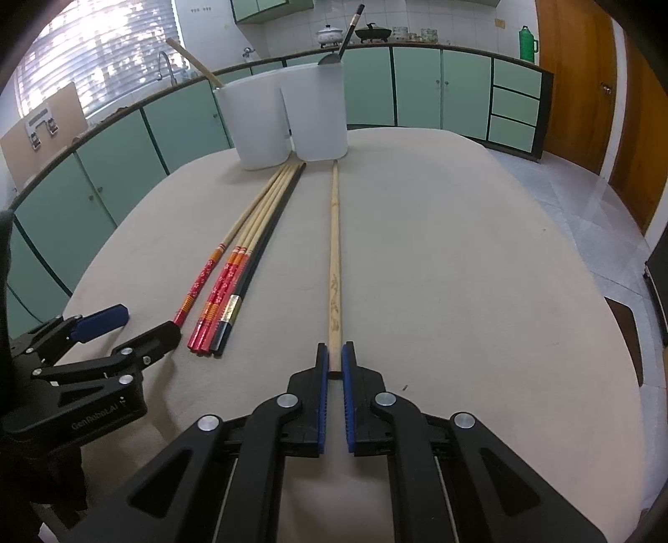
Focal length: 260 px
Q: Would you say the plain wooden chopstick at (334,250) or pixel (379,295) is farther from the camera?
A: The plain wooden chopstick at (334,250)
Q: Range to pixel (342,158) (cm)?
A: 28.5 centimeters
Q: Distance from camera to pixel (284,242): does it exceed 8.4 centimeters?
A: Yes
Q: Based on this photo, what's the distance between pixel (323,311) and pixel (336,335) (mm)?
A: 19 millimeters
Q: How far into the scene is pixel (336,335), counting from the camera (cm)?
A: 13.2 centimeters
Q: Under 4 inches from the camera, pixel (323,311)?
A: No
